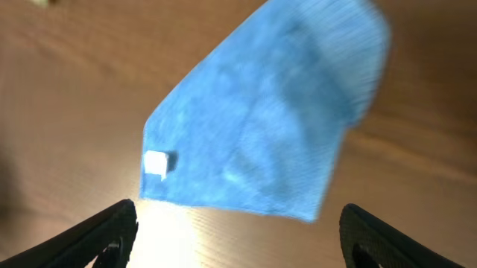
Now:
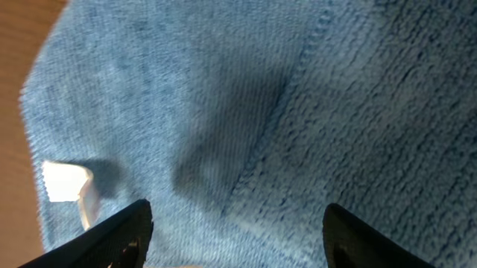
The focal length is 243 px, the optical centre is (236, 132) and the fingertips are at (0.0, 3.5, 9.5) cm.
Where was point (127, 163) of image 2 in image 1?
[183, 153]
